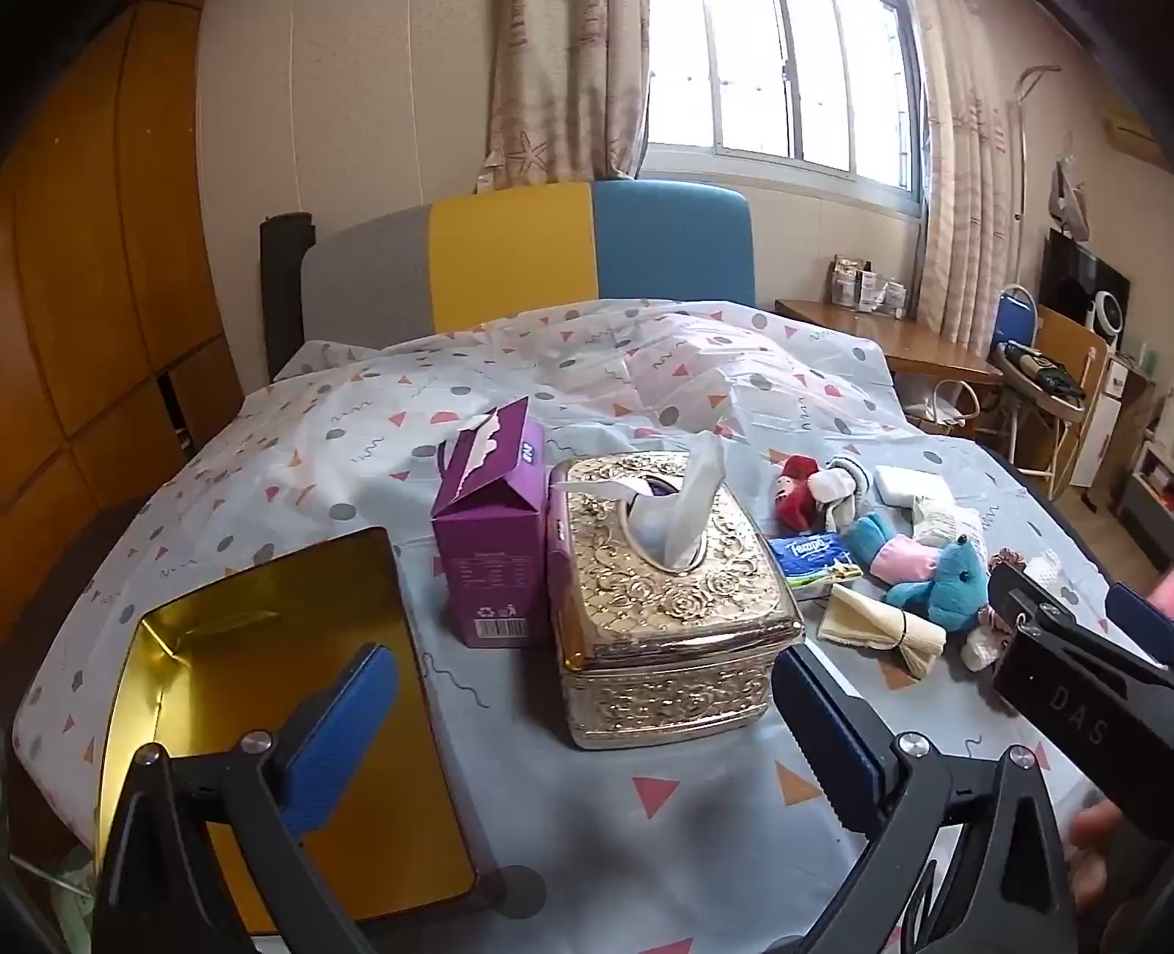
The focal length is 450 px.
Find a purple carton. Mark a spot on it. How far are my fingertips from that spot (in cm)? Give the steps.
Where the fingertips would meet: at (582, 629), depth ≈ 13.1 cm
Purple carton: at (491, 501), depth ≈ 23.8 cm
Forward = object depth - fingertip depth = 23.8 - 13.1 = 10.7 cm
Right of the fingertips ≈ -4.9 cm
Down from the fingertips ≈ -4.0 cm
Straight-line distance = √(forward² + right² + down²) = √(10.7² + (-4.9)² + (-4.0)²) = 12.4 cm
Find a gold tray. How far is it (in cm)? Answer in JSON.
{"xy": [218, 664], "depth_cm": 27.4}
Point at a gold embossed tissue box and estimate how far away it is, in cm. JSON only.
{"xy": [662, 654], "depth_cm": 18.7}
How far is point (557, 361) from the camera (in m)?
0.803
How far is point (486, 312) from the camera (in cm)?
93.3
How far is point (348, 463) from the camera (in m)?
0.489
